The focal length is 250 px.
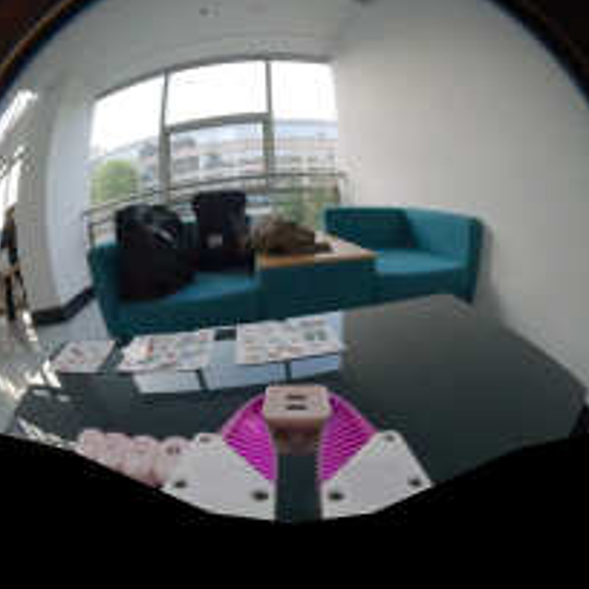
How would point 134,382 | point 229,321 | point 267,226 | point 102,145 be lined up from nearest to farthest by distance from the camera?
1. point 134,382
2. point 229,321
3. point 267,226
4. point 102,145

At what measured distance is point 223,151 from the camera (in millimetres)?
2579

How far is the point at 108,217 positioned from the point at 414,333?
11.059ft

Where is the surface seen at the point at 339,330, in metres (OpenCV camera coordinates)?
(0.102, 0.082, 0.568)

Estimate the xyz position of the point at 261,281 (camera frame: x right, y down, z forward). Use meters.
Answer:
(-0.118, -0.047, 0.897)

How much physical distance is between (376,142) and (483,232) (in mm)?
1345

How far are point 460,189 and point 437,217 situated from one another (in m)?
0.240

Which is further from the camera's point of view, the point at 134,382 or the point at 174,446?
the point at 134,382

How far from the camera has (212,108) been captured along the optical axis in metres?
2.317

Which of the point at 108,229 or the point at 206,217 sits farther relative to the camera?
the point at 108,229

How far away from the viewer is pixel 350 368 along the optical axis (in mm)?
438

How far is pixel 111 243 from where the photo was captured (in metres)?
0.819

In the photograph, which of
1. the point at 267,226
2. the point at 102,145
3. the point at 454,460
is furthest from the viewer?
the point at 102,145

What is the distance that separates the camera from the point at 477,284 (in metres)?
1.116

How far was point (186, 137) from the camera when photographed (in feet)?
7.941

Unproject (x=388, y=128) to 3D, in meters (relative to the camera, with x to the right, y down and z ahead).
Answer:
(0.766, -1.347, 1.615)

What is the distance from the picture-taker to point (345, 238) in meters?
1.565

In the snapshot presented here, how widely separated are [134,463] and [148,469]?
0.024 m

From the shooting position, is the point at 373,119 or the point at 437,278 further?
the point at 373,119

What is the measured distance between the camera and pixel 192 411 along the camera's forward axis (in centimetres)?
34.5

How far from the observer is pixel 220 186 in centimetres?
263.6

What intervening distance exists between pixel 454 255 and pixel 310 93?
2.689 metres

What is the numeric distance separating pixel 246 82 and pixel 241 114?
506 mm
